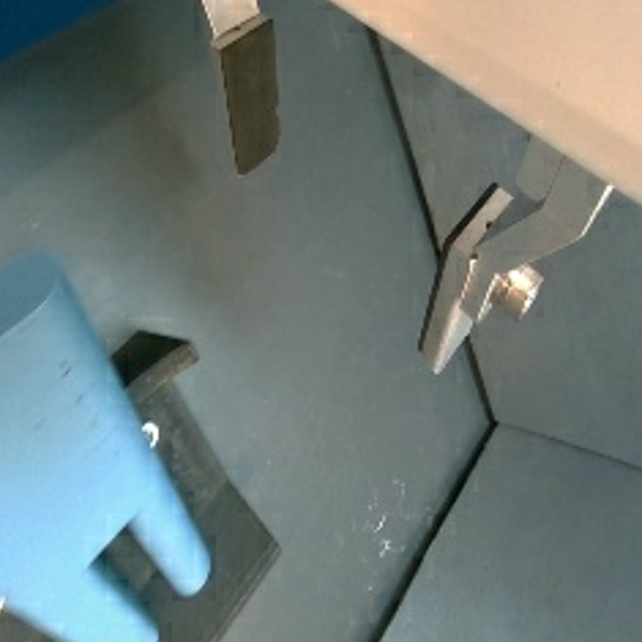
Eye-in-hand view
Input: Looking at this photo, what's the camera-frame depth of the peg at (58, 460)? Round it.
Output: Around 11 cm
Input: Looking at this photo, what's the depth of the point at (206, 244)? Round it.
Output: Around 23 cm
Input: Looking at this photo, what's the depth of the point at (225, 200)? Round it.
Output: Around 24 cm
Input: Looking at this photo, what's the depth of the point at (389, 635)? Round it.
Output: Around 30 cm
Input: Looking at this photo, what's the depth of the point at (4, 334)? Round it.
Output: Around 9 cm
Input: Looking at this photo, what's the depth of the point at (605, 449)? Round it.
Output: Around 37 cm
